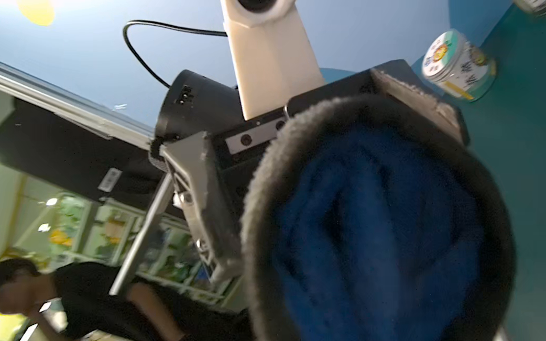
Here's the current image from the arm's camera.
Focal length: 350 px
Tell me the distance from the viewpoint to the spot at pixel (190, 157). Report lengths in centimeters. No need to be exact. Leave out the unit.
16
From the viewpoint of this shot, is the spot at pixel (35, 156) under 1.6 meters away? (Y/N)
Y
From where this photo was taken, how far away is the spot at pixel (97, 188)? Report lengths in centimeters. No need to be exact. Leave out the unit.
84
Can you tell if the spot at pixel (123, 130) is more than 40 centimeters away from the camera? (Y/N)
Y
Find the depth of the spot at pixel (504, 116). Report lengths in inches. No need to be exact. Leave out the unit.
18
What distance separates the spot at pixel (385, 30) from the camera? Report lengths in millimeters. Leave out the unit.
586
